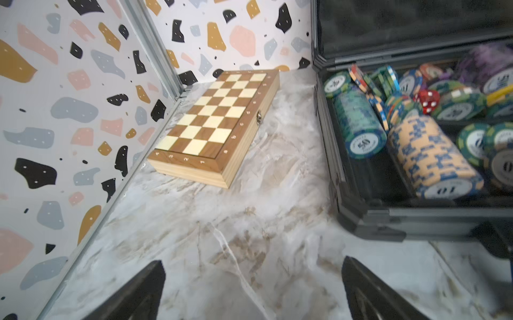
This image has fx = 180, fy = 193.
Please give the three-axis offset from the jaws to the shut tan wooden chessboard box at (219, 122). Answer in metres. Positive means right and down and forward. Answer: [-0.050, -0.024, +0.200]
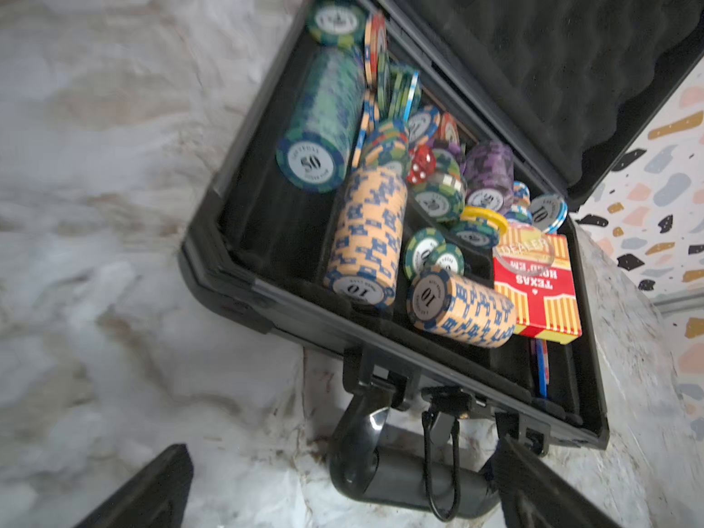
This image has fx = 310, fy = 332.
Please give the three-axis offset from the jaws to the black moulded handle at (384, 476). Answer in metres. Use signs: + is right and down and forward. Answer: [+0.019, +0.054, +0.029]
